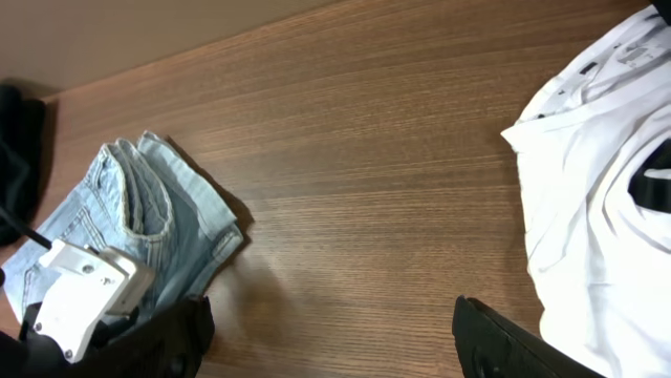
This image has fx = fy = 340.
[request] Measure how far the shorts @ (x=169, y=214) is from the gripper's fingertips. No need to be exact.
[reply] 304 mm.
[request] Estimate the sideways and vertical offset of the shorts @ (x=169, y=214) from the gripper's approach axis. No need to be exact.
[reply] 169 mm to the left, then 98 mm down.
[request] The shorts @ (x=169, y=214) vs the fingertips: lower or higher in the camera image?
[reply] Higher.
